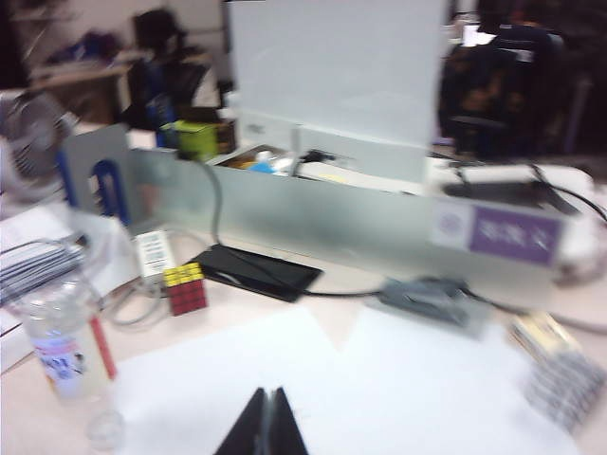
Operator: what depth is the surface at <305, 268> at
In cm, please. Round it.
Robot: It's about 81 cm away.
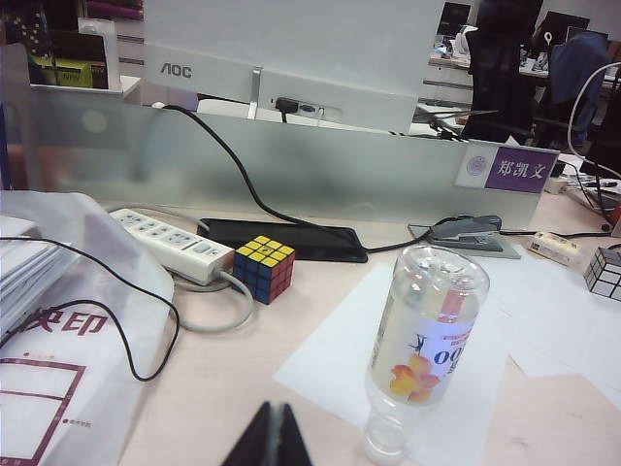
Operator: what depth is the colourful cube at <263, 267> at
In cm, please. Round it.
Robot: It's about 53 cm away.
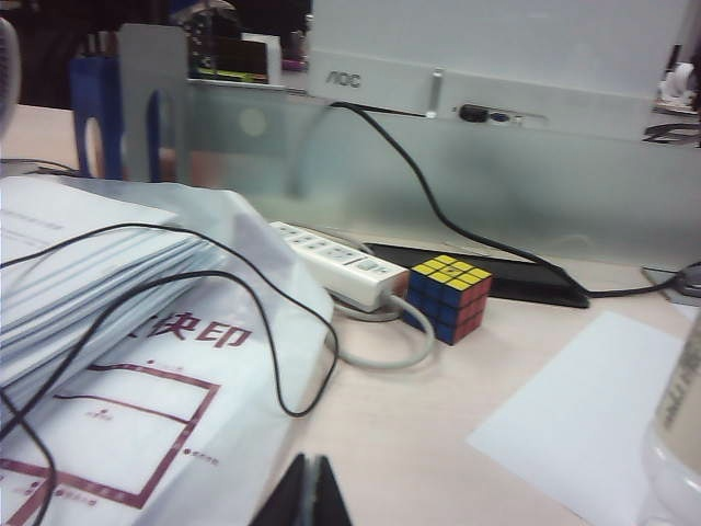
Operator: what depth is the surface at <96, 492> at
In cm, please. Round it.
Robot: It's about 25 cm away.
